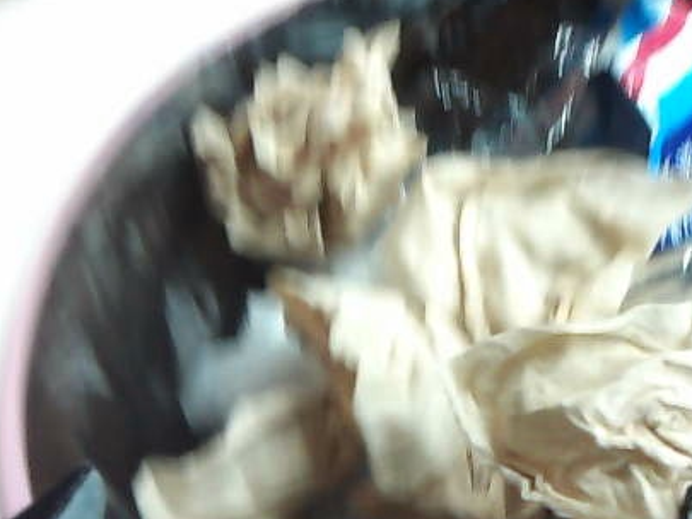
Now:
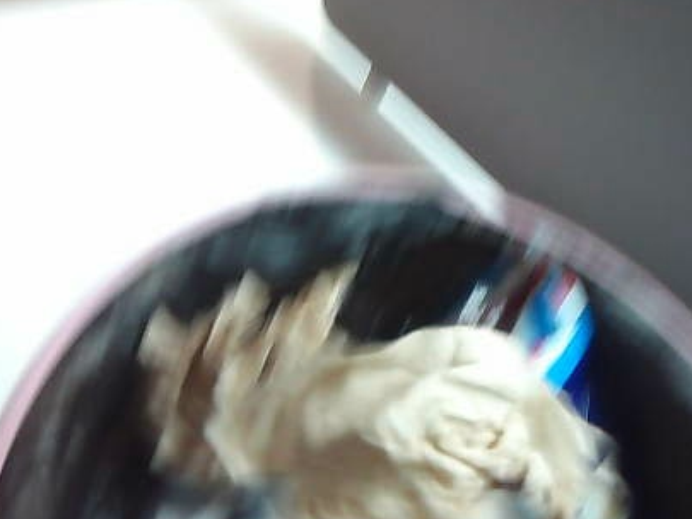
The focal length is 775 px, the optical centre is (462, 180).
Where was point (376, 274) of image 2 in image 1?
[459, 46]
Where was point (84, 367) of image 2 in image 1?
[132, 178]
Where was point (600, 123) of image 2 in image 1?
out of view
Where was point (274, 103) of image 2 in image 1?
out of view
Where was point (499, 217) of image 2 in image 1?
out of view
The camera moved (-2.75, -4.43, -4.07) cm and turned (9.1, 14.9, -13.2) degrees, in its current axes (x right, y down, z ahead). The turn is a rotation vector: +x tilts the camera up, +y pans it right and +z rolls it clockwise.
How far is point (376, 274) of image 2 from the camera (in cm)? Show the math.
Match in image 1: (459, 46)
Lens distortion: small
With the camera's turn undone = (459, 46) rotated by (-9.1, -14.9, 13.2) degrees = (273, 147)
Shift in y = 147 - 274 = -127 px
Pixels from centre = 147 - 180 = -33 px
Depth = (focal length * move down - pixels from centre * move ahead) / shift = (775 * (-4.43) - (-33) * (-4.07)) / (-127) = (-3433.25 - 134.31) / (-127) = -3567.56 / (-127) = 28.1 cm
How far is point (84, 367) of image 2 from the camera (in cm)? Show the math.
Match in image 1: (132, 178)
Lens distortion: small
With the camera's turn undone = (132, 178) rotated by (-9.1, -14.9, 13.2) degrees = (-147, 197)
Shift in x = -147 - 84 = -231 px
Pixels from centre = -147 - 462 = -609 px
Depth = (focal length * move right - pixels from centre * move ahead) / shift = (775 * (-2.75) - (-609) * (-4.07)) / (-231) = (-2131.25 - 2478.63) / (-231) = -4609.88 / (-231) = 20.0 cm
